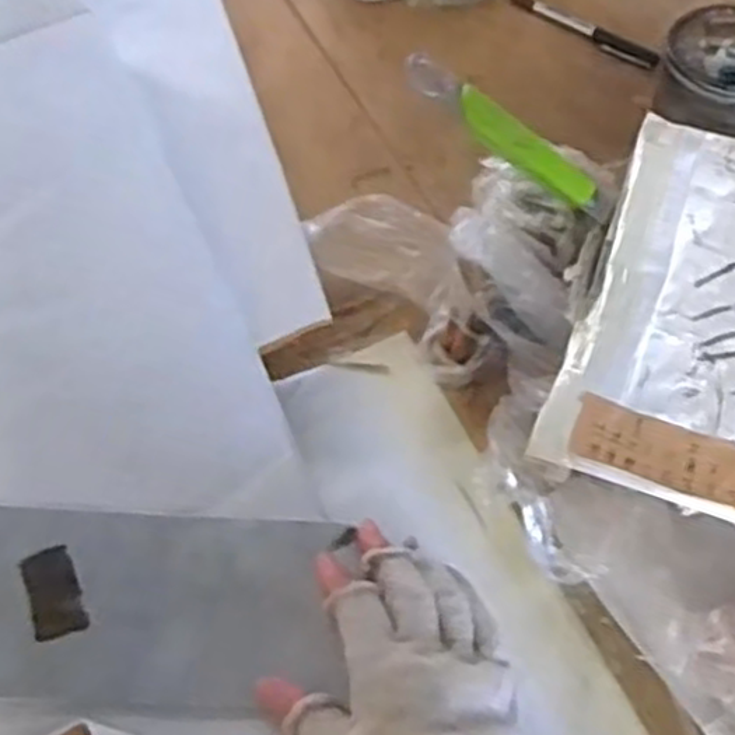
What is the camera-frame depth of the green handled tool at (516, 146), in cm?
58.0
